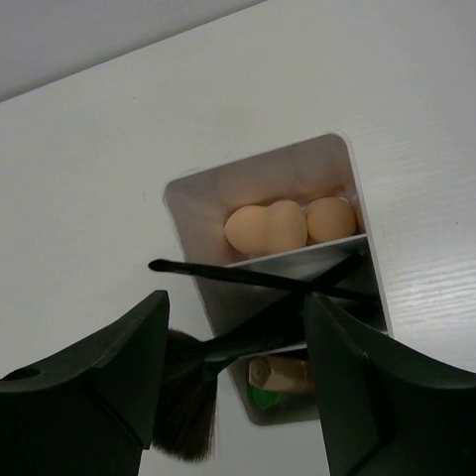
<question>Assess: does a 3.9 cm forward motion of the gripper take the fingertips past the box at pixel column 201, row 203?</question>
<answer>No</answer>
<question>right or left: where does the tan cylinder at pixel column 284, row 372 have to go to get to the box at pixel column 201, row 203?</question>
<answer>Left</answer>
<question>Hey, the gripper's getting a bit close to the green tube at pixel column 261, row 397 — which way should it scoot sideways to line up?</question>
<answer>Right</answer>
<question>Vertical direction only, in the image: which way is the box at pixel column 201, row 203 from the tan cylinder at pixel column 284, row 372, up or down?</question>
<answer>Up</answer>
